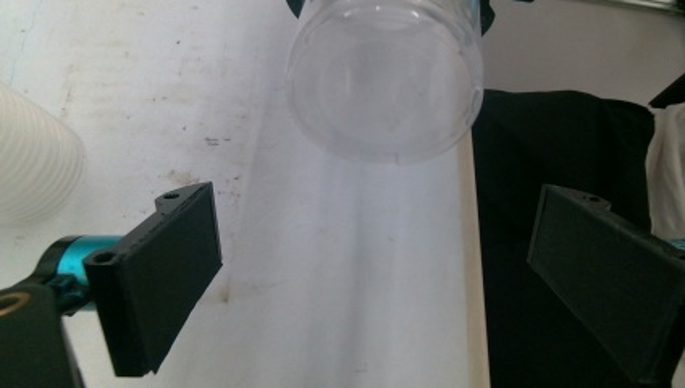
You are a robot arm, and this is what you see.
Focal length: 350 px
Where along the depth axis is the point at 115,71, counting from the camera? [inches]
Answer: Approximately 9.4 in
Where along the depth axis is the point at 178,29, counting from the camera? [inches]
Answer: Approximately 9.9 in
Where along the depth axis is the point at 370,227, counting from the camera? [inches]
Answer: Approximately 8.6 in
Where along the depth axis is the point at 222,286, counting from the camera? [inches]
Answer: Approximately 7.9 in
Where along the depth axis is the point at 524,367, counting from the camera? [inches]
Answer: Approximately 13.3 in
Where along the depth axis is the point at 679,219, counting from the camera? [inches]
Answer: Approximately 12.7 in
